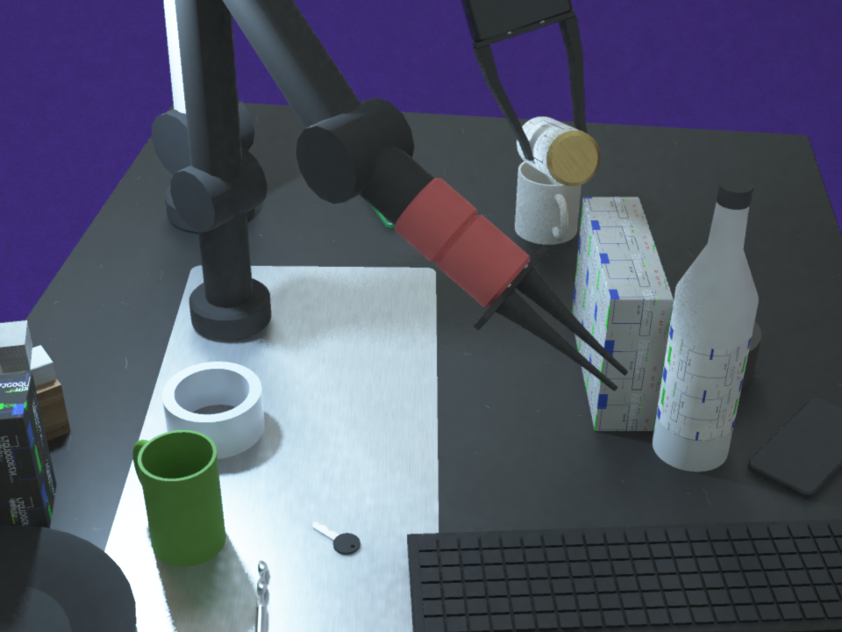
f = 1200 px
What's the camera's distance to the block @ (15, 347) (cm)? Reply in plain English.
About 116.5 centimetres.
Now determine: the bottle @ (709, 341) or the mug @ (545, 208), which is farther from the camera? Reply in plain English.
The mug, by depth.
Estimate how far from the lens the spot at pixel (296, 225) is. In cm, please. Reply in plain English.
Roughly 158.9 centimetres.
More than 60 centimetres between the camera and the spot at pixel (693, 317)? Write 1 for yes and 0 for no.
1
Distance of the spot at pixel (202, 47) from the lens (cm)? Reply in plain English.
Depth: 118.6 centimetres.
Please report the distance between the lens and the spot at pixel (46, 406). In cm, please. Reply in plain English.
Approximately 120.3 centimetres.
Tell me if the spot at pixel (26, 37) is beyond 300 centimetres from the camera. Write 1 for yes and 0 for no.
1
